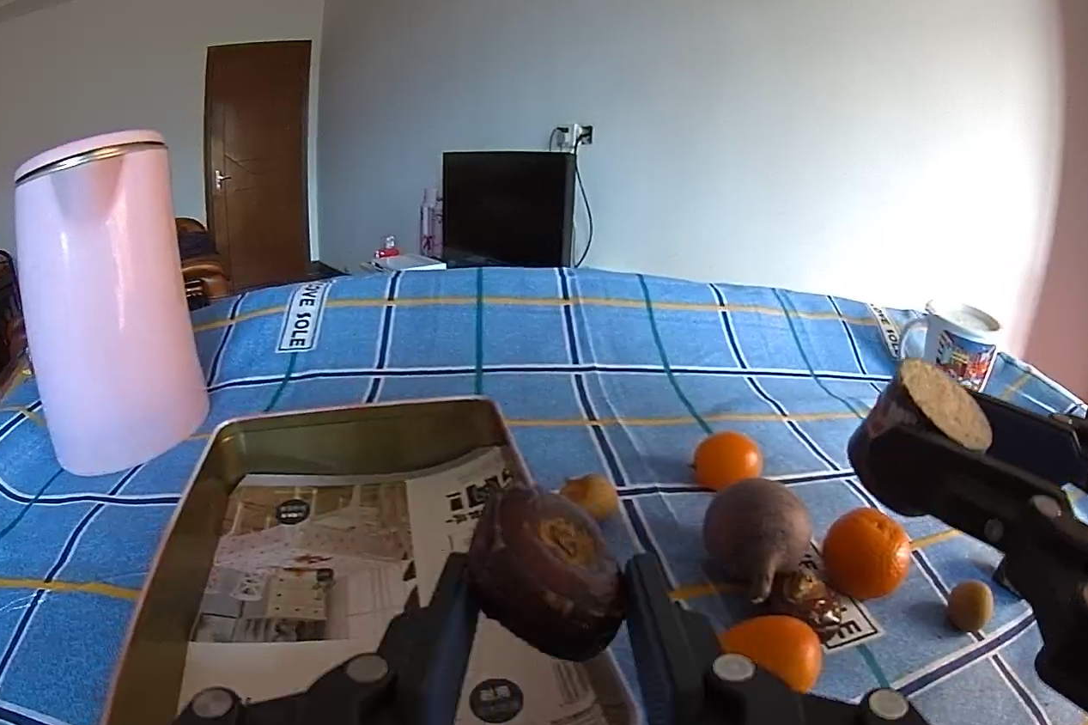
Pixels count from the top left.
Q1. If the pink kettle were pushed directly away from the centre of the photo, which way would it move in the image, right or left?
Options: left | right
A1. left

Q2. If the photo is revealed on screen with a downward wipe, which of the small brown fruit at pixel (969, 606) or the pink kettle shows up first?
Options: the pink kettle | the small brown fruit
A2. the pink kettle

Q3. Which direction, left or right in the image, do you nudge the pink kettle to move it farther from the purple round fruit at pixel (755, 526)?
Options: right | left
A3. left

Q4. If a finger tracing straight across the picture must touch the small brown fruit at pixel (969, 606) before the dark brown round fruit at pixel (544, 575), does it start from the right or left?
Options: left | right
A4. right

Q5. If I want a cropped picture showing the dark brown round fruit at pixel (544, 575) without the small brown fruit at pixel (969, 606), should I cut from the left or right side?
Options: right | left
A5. right

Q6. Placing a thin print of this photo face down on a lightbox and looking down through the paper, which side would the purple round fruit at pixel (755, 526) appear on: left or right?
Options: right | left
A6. left

